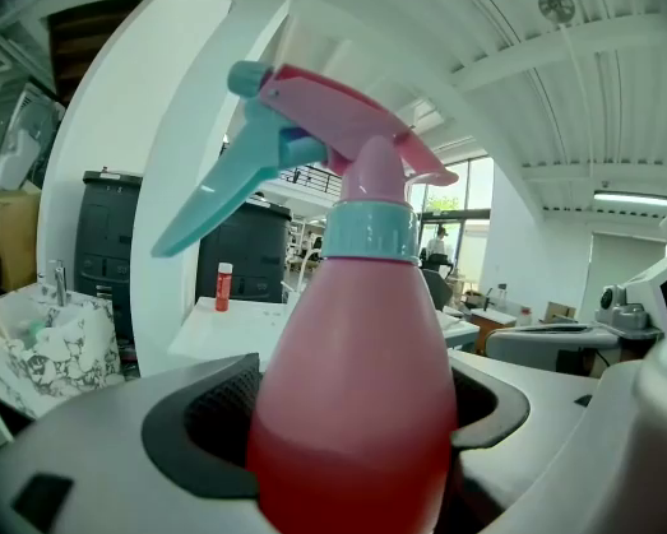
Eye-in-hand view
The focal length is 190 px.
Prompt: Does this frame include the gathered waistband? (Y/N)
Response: N

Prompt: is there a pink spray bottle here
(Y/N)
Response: Y

